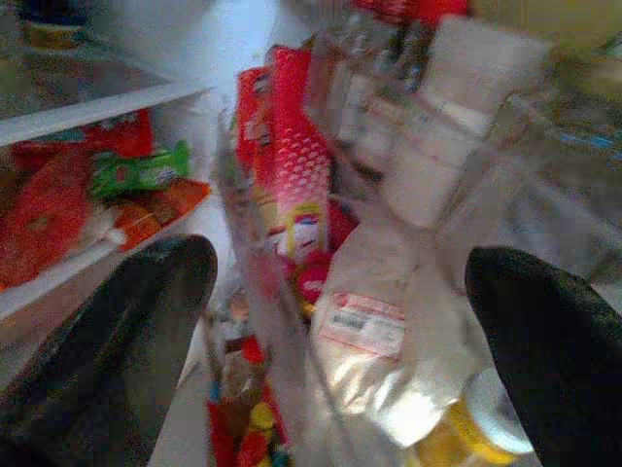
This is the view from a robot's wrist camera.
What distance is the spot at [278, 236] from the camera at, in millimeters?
482 mm
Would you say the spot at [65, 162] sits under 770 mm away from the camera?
Yes
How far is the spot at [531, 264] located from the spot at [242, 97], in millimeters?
467 mm
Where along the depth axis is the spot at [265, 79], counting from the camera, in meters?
0.446 m
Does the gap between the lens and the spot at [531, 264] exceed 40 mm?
Yes
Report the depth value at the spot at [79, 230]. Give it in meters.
0.561 m
